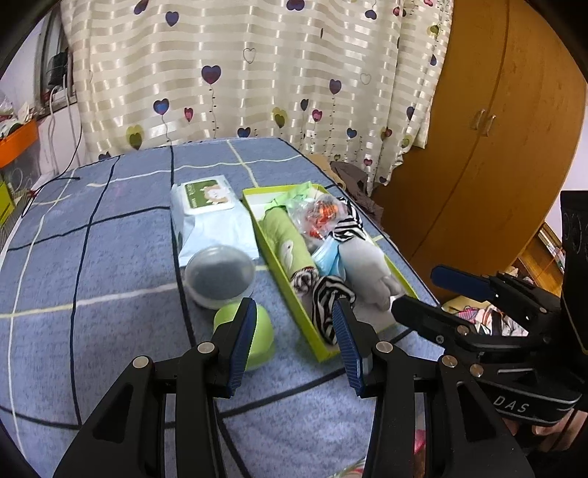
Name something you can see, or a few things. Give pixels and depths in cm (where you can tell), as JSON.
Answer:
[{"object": "rolled green cloth", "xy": [285, 236], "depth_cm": 26.8}, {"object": "blue grid-patterned counter", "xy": [92, 265]}, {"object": "wipes pack", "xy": [208, 213], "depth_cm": 24.4}, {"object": "green round container", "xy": [262, 338], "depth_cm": 17.0}, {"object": "clear-lidded round jar", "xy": [219, 274]}]

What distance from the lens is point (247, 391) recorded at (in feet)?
0.601

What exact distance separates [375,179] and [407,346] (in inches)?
37.34

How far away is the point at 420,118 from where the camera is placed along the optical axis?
2.505 feet

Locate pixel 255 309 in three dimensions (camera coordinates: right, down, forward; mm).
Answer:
(-20, 34, 121)

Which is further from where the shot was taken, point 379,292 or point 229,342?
point 379,292

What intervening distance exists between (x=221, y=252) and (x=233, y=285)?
1.62 inches

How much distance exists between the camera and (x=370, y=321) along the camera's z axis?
25.9 centimetres

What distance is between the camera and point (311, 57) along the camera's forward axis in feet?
1.737

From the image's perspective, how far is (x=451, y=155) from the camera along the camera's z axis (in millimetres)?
732

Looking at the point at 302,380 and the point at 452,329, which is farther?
the point at 302,380

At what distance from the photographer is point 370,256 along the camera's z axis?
26.1 centimetres

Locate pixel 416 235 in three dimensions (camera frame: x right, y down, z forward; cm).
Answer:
(61.4, -5.6, 100.1)

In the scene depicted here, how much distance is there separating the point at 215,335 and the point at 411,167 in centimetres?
111.4

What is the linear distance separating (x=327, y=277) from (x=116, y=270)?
0.278 metres

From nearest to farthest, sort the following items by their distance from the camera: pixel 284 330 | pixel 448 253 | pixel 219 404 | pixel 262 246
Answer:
pixel 219 404 → pixel 284 330 → pixel 262 246 → pixel 448 253

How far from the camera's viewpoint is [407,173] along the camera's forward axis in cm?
95.7

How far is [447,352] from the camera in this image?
86mm
